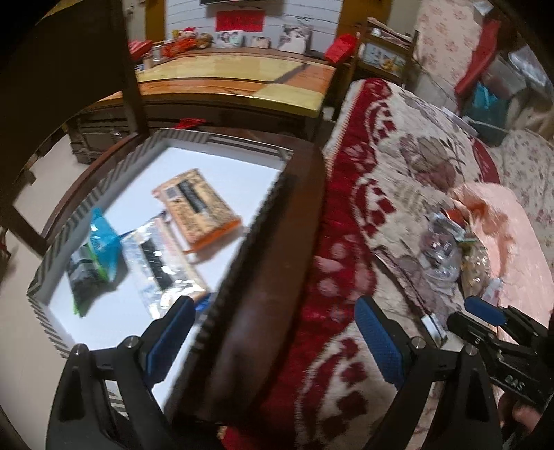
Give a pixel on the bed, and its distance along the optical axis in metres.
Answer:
(398, 167), 0.372 metres

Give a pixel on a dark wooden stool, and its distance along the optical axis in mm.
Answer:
(270, 283), 195 mm

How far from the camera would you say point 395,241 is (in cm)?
24.9

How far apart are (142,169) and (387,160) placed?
45.8cm

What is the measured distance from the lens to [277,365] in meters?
0.172

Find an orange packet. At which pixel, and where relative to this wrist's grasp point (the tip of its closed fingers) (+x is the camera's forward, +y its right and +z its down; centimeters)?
(197,207), offset (7.8, -7.9, -6.7)

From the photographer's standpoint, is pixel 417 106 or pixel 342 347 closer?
pixel 342 347

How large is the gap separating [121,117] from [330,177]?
2.670ft

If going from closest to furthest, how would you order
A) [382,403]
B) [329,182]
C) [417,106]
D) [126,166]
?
[382,403] → [126,166] → [329,182] → [417,106]

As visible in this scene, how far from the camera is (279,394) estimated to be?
157mm

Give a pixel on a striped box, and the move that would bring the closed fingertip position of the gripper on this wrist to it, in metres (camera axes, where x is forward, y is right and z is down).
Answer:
[114, 173], offset (0.092, -0.220, -0.126)

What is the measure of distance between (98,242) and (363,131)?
490mm

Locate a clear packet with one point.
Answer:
(163, 267)

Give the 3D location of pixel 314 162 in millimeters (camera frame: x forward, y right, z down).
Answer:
(305, 62, -116)

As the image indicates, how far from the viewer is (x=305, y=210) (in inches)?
9.83

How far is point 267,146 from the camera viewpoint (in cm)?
25.9

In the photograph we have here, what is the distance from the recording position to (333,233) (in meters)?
0.260

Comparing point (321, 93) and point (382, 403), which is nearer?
point (382, 403)

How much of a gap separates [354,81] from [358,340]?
1.443 meters

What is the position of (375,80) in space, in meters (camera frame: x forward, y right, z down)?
(0.417, 0.279, -0.437)

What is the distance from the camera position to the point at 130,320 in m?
0.155

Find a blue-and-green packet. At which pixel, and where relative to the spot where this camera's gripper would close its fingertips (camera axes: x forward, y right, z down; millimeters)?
(93, 255), offset (28, -185, -17)

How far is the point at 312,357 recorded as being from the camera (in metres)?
0.176
